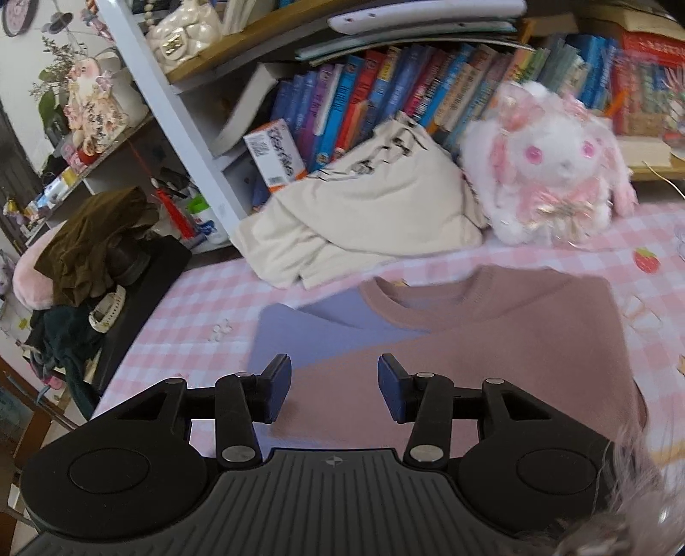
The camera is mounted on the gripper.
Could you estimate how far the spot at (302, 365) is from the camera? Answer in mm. 294 mm.
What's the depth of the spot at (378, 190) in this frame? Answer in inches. 15.2 in.
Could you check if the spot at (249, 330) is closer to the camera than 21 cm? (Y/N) N.
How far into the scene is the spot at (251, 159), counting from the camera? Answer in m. 0.518 m.
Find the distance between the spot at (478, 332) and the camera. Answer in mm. 258 mm.
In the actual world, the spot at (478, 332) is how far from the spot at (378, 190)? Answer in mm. 216 mm.
